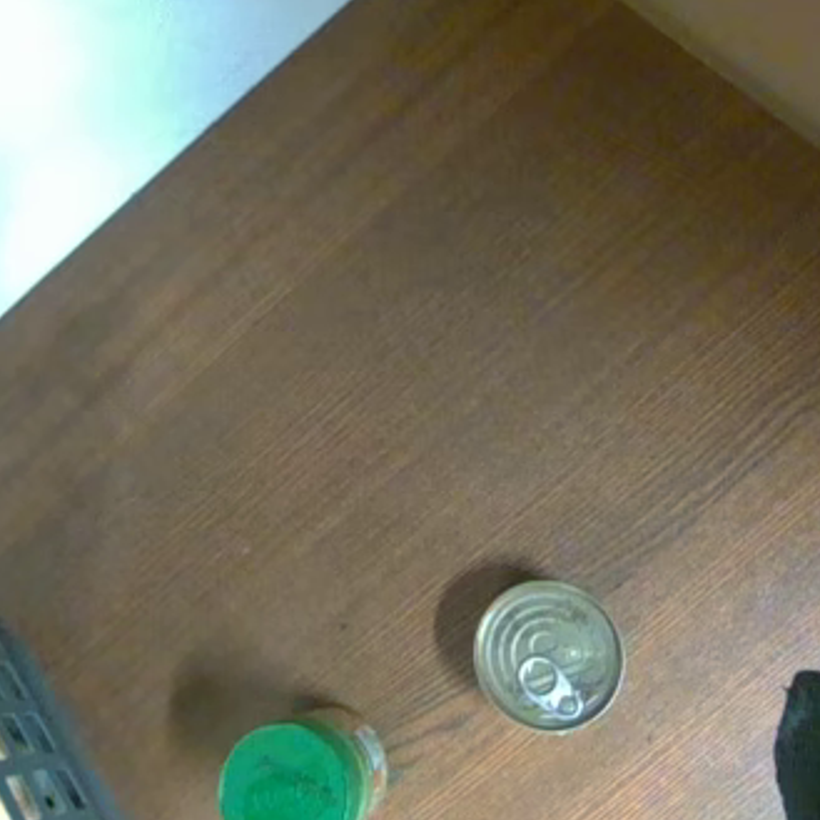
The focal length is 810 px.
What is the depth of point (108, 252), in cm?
58.2
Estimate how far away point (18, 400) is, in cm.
57.0
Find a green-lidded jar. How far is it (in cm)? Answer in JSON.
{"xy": [305, 773], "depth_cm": 37.9}
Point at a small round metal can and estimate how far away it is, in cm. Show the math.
Pixel: (549, 646)
Opposite edges: (495, 601), (602, 708)
Span in pixels = sqrt((602 - 495)**2 + (708 - 601)**2) = 151 px
Physical span ~ 7.4 cm
Depth = focal length * physical span / span in pixels = 810 * 7.4 / 151 = 39.7 cm
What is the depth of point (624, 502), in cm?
45.5
